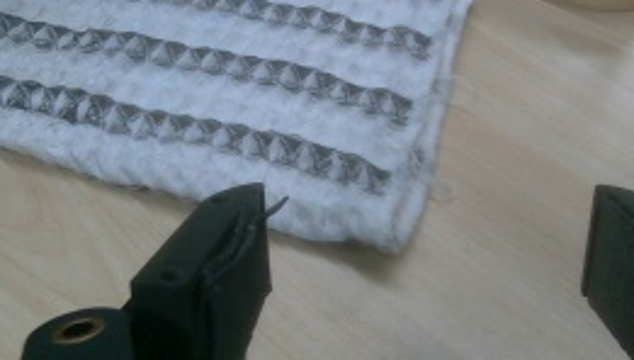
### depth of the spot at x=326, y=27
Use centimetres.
21.2

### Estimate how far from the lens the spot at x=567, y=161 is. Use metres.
0.173

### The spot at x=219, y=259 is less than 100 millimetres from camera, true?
Yes

